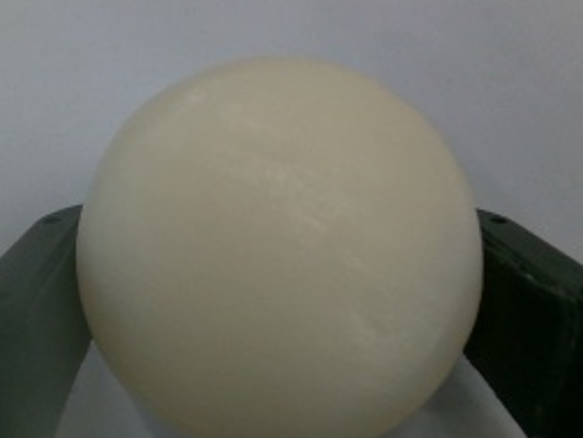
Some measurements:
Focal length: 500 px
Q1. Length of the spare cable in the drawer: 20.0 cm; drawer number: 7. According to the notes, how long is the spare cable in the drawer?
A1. The spare cable is 20.0 cm long.

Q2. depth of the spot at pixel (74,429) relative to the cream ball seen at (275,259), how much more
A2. approximately 0.037 meters

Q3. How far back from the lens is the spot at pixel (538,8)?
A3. approximately 0.128 meters

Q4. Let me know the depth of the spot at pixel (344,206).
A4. approximately 0.068 meters

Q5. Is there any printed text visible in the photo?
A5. No, no printed text is visible.

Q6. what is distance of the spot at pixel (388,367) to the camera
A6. approximately 0.068 meters

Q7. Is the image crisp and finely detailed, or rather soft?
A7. The image is rather soft, with little fine detail.

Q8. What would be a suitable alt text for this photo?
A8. A smooth, cream-coloured round object between two dark gripper jaws against a plain pale background.

